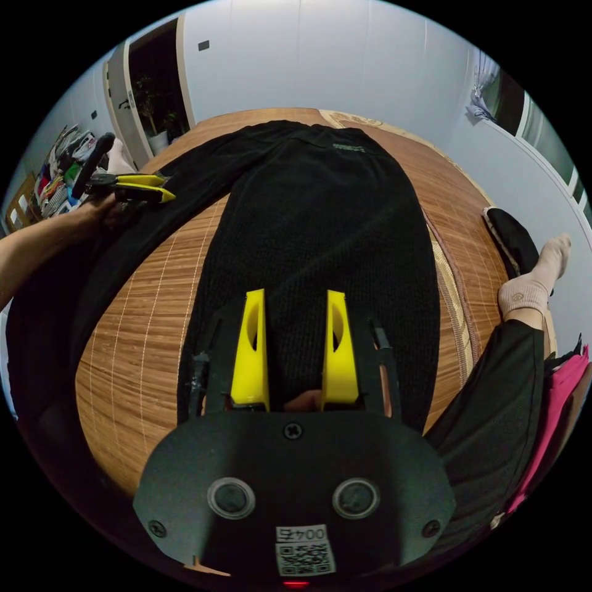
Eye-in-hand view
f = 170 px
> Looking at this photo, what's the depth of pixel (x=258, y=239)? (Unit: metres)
0.202 metres
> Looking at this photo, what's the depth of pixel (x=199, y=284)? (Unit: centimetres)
18.0 centimetres
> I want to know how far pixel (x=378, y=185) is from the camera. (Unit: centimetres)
26.8 centimetres
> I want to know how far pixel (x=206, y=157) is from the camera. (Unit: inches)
11.8 inches
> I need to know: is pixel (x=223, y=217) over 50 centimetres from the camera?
No
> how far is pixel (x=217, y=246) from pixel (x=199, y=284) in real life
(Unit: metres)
0.054 metres
